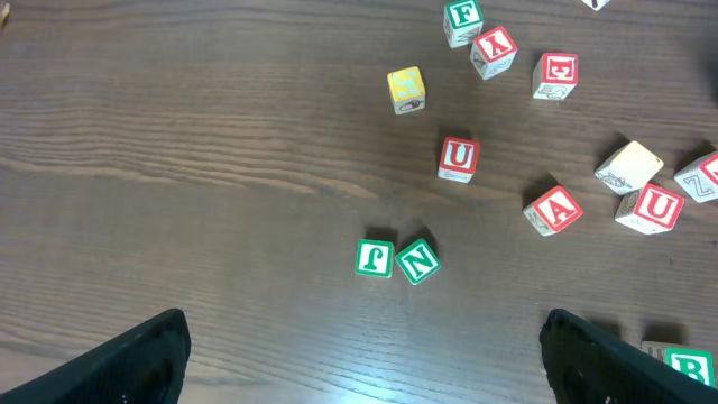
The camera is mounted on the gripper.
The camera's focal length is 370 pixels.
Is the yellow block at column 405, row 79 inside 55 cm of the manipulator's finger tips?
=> yes
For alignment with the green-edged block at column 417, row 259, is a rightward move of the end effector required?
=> yes
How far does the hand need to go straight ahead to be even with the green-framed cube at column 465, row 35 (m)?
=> Something like 0.324 m.
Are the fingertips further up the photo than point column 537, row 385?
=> Yes.
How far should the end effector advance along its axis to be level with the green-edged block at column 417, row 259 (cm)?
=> Approx. 18.6 cm.
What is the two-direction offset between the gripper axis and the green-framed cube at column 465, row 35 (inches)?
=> Shift 4.0 in to the right and 2.5 in up.
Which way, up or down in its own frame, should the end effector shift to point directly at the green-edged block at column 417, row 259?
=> Move down.
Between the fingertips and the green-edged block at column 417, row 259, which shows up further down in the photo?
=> The fingertips are further down in the photo.
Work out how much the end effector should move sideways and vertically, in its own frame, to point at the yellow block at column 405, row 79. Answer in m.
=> To line the gripper up with the yellow block at column 405, row 79 in its own frame, it should move 0.042 m to the right and 0.026 m up.
